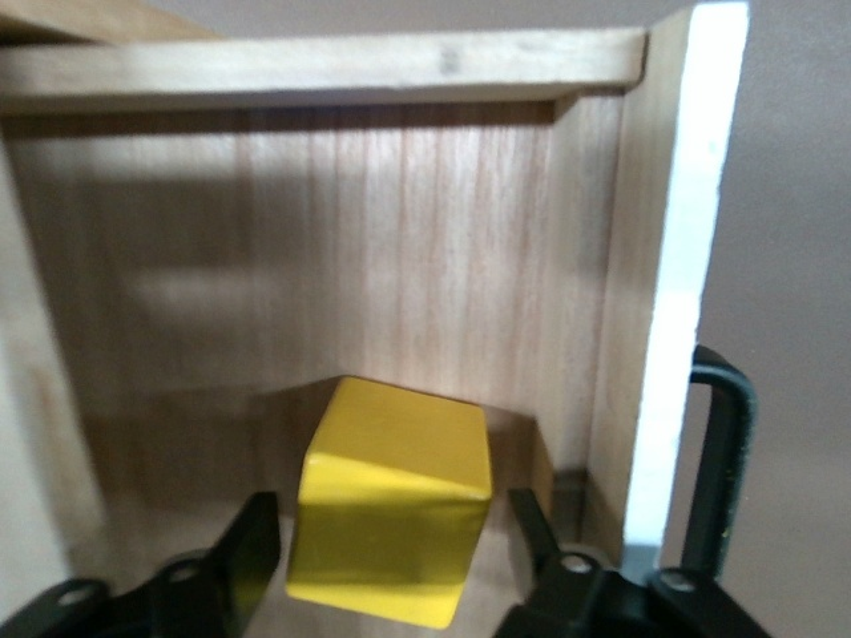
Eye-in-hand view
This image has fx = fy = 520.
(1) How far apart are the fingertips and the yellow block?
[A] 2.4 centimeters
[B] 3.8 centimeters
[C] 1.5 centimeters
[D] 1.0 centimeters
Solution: B
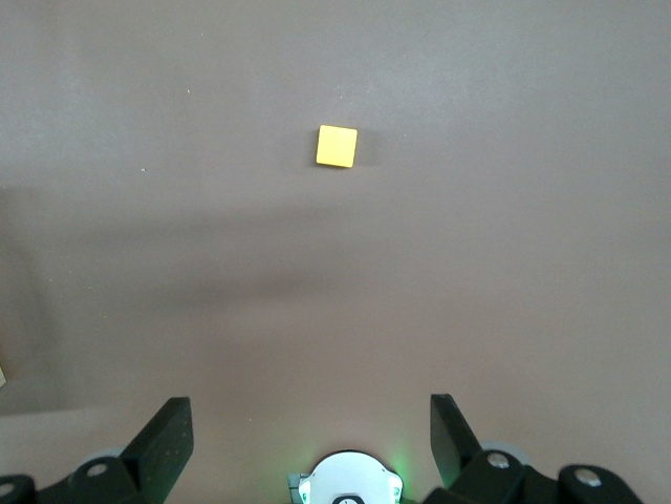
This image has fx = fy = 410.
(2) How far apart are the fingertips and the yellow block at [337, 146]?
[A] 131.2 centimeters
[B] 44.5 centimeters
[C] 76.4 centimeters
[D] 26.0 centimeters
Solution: B
